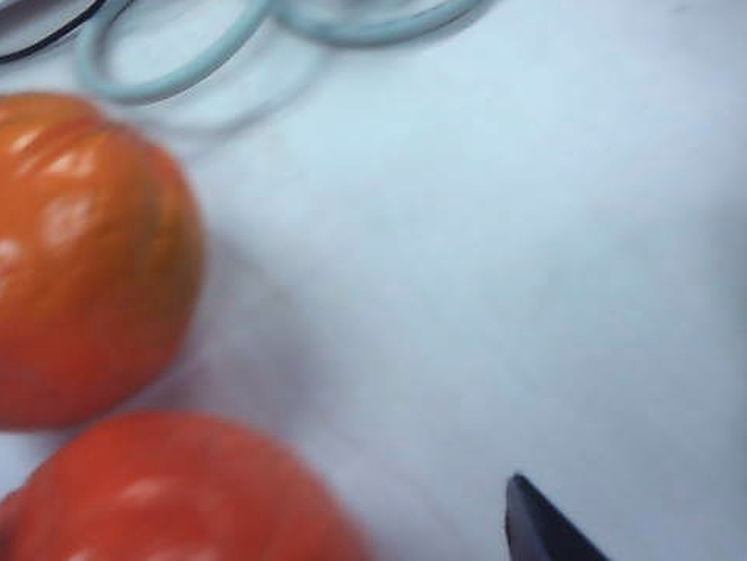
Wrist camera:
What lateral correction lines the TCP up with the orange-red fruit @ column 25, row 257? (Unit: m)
0.042 left
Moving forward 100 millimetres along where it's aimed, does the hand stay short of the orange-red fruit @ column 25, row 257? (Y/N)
N
